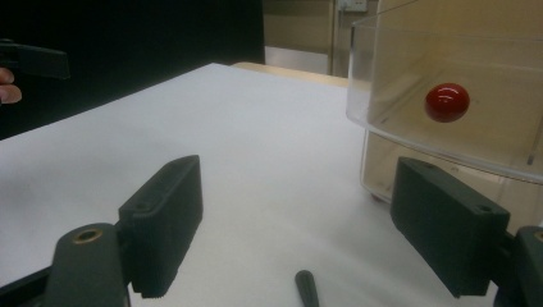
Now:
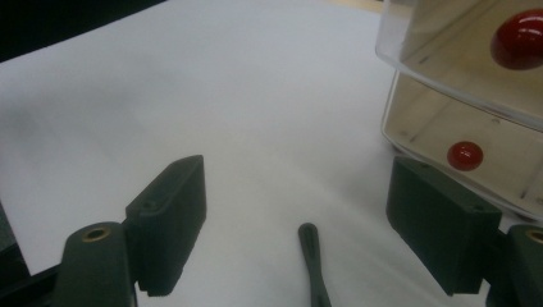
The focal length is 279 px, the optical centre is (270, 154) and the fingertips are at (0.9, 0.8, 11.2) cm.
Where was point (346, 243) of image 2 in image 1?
[341, 286]
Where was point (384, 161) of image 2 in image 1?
[367, 210]
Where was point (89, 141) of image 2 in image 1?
[85, 205]
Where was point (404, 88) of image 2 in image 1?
[374, 146]
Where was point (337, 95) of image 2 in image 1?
[318, 156]
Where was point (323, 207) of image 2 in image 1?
[316, 255]
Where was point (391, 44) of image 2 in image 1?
[358, 109]
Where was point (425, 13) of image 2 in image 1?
[381, 87]
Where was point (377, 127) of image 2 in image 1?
[356, 180]
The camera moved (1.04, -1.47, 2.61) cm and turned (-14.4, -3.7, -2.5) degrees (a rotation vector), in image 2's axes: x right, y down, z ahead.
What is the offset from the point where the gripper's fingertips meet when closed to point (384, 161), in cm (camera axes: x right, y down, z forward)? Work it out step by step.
Match in image 1: (367, 210)
Lens distortion: small
With the camera's turn undone = (367, 210) rotated by (14.4, 3.7, 2.5) degrees = (384, 144)
Shift in y = 144 − 161 = -17 px
Pixels from centre = 144 − 154 = -10 px
Depth = (focal length × move down − pixels from centre × move ahead) ÷ shift = (279 × (-1.47) − (-10) × 2.61) ÷ (-17) = (-410.13 − (-26.1)) ÷ (-17) = -384.03 ÷ (-17) = 22.6 cm
Right of the camera = (x − centre x) × depth ÷ focal length = (384 − 270) × 22.6 ÷ 279 = 9.2 cm
Down from the camera = (y − centre y) × depth ÷ focal length = (161 − 154) × 22.6 ÷ 279 = 0.6 cm
Offset = (right, down, depth) − fingertips = (9.2, 0.6, 22.6) − (0.9, 0.8, 11.2) = (8.3, -0.2, 11.4) cm
Would closing now pinch that exact spot? no
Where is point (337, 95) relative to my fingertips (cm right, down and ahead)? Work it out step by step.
Match in image 1: (318, 156)
Lens distortion: small
With the camera's turn undone = (318, 156) rotated by (14.4, 3.7, 2.5) degrees = (340, 87)
Shift in y = 87 − 95 = -8 px, too small to triangulate
Depth ≈ 29.8 cm
Right of the camera = (x − centre x) × depth ÷ focal length = (337 − 270) × 29.8 ÷ 279 = 7.2 cm
Down from the camera = (y − centre y) × depth ÷ focal length = (95 − 154) × 29.8 ÷ 279 = -6.3 cm
Offset = (right, down, depth) − fingertips = (7.2, -6.3, 29.8) − (0.9, 0.8, 11.2) = (6.3, -7.1, 18.6) cm
Would closing now pinch that exact spot? no
